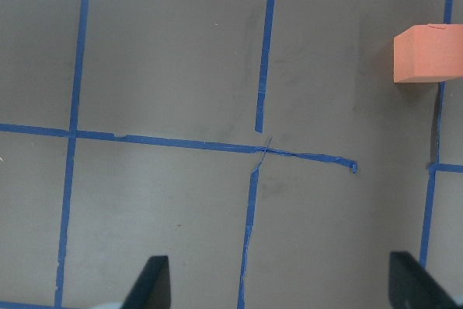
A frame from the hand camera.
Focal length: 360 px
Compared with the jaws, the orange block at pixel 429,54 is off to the right.
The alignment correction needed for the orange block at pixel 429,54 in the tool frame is 194 mm to the right and 120 mm up.
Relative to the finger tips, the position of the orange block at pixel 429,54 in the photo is higher.
